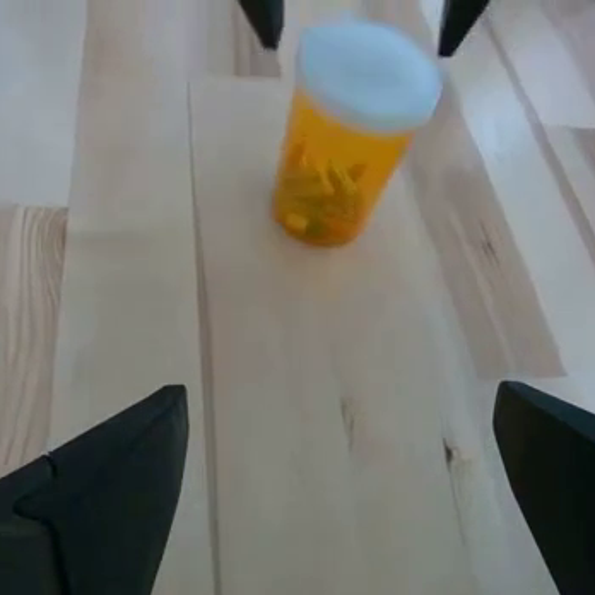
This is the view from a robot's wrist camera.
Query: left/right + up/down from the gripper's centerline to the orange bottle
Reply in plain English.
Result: To line the gripper up with the orange bottle, it should move 1.1 cm to the right and 6.1 cm up.
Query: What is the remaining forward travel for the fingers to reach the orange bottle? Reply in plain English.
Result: The along-axis distance from the fingertips to the orange bottle works out to 7.1 cm.
